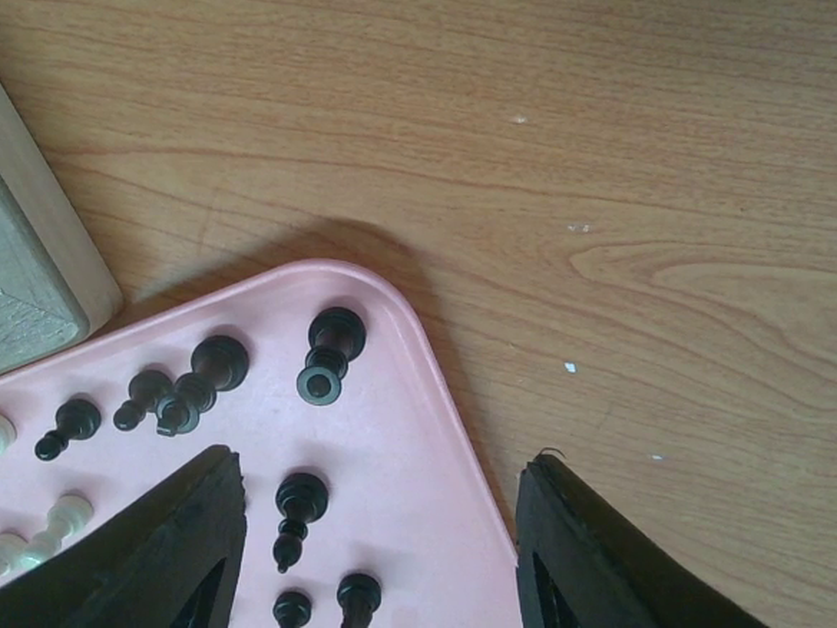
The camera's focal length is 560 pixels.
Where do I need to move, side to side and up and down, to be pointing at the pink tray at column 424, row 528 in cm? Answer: That's 1.5 cm right and 10.4 cm down.
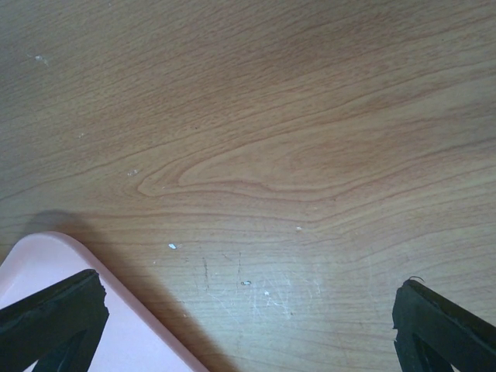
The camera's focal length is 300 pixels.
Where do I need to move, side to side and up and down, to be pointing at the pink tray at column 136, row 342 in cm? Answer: That's 7.6 cm left and 10.8 cm down.
